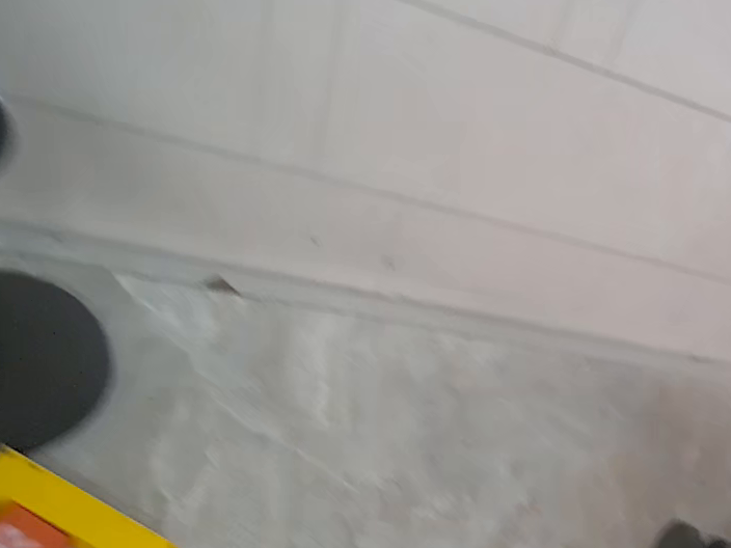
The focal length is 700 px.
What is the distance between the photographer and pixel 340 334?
0.499 m

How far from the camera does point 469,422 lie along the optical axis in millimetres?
465

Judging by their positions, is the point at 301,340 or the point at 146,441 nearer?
the point at 146,441

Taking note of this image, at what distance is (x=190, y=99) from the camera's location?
453 millimetres

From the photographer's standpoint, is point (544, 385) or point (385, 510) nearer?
point (385, 510)

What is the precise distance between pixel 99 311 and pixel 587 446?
12.36 inches

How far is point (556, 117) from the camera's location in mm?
438

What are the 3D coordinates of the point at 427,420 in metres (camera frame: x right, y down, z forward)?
(0.040, 0.091, 0.460)

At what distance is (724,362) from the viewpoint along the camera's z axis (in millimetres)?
553

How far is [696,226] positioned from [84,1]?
38.0cm

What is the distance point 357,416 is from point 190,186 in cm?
16.6

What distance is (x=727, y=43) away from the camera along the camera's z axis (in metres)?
0.396

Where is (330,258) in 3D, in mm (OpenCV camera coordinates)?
(-19, -7, 522)

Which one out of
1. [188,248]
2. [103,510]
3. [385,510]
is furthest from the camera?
[188,248]

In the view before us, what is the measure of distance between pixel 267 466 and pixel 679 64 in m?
0.329

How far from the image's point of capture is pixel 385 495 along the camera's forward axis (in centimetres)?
42.1

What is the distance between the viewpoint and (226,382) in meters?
0.459

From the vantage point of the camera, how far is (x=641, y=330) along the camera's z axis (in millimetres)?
547

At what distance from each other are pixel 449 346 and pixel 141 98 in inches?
8.88

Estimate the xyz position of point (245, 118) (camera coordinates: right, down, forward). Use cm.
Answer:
(-6.1, -7.9, 45.7)

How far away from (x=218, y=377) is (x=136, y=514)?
91 mm

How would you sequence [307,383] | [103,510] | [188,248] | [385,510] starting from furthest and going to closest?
[188,248]
[307,383]
[385,510]
[103,510]

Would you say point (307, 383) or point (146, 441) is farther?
point (307, 383)
